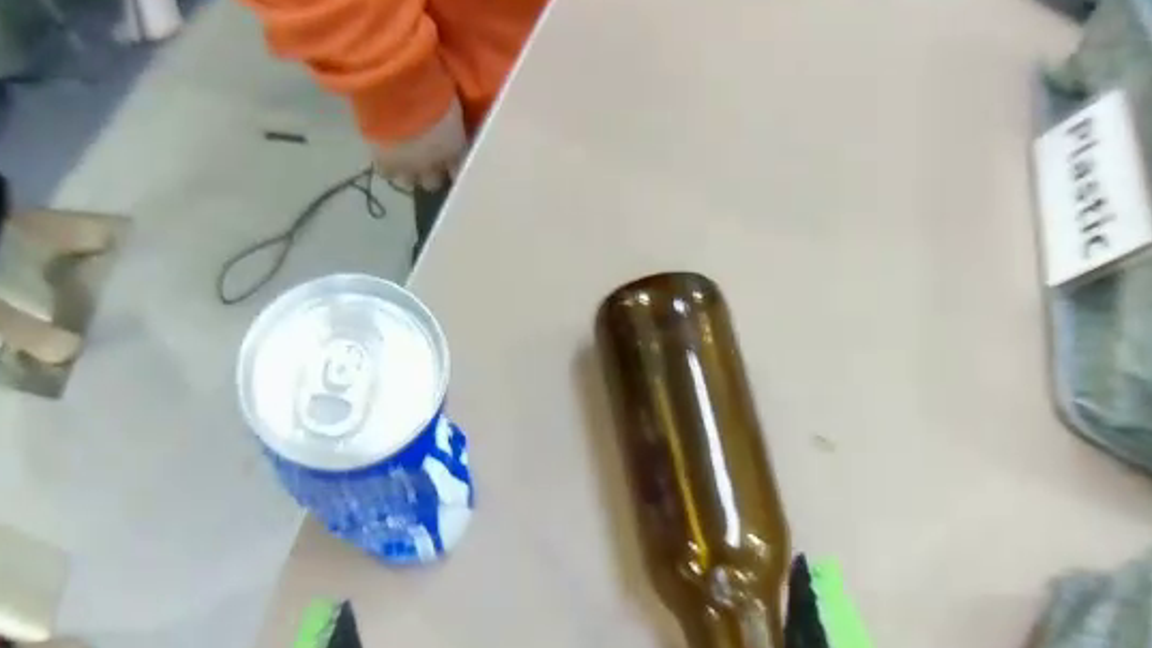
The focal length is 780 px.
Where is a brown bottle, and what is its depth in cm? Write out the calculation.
Location: (713, 528)
Opposite edges: (647, 556), (784, 520)
Apparent size = √((784 − 647)² + (556 − 520)²) = 142 px
Actual size ≈ 5.0 cm
Distance from the camera = focal length × actual size ÷ apparent size = 780 × 5.0 ÷ 142 = 27.5 cm
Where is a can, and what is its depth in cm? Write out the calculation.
Location: (346, 357)
Opposite edges: (261, 441), (442, 406)
Apparent size = √((442 − 261)² + (441 − 406)²) = 184 px
Actual size ≈ 4.3 cm
Distance from the camera = focal length × actual size ÷ apparent size = 780 × 4.3 ÷ 184 = 18.2 cm
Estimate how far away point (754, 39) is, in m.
0.404
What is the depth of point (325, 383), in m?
0.179
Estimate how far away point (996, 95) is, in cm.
40.7
